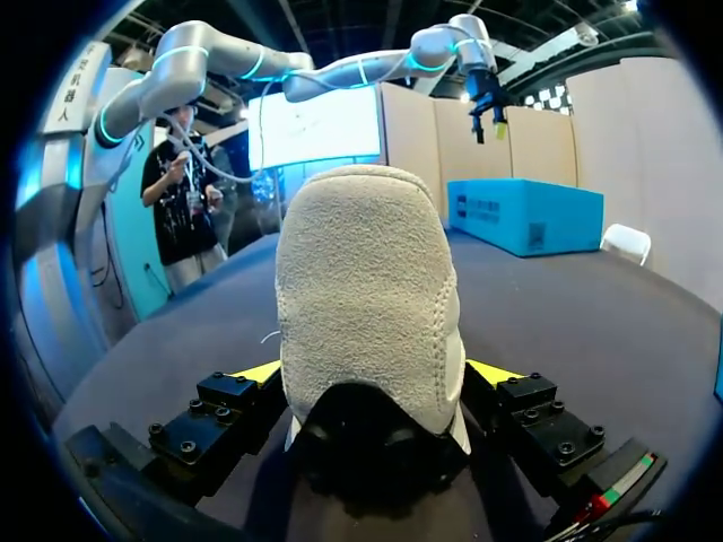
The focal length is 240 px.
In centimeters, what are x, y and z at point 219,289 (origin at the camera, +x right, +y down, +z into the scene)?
(-26.3, 2.0, 33.5)

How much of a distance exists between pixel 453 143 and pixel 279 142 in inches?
63.42

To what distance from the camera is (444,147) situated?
6.652 feet

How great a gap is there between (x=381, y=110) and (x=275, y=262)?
173.1cm

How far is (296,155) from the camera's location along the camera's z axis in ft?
5.254

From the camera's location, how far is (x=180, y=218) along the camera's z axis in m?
0.839

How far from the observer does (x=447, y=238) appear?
1.782 feet

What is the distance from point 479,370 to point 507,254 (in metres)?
0.369

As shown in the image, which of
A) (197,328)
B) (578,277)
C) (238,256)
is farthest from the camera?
(238,256)

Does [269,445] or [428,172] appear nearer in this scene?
[269,445]

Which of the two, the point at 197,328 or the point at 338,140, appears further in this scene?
the point at 338,140

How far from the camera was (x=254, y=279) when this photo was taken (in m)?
0.369

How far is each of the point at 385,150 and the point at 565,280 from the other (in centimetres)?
178.1

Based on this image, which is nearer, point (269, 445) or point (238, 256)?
point (269, 445)

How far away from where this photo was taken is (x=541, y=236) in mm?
362

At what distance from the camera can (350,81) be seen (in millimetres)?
505

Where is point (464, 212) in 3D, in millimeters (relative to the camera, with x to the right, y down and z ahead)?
(228, -169, 576)

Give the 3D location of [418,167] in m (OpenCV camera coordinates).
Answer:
(0.364, -0.979, 1.935)

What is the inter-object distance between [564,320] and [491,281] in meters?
0.118

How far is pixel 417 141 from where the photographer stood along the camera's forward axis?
1853 millimetres

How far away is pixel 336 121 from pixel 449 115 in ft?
3.850

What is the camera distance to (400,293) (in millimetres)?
50

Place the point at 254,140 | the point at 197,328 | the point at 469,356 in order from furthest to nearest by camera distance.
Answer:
the point at 254,140 > the point at 197,328 > the point at 469,356
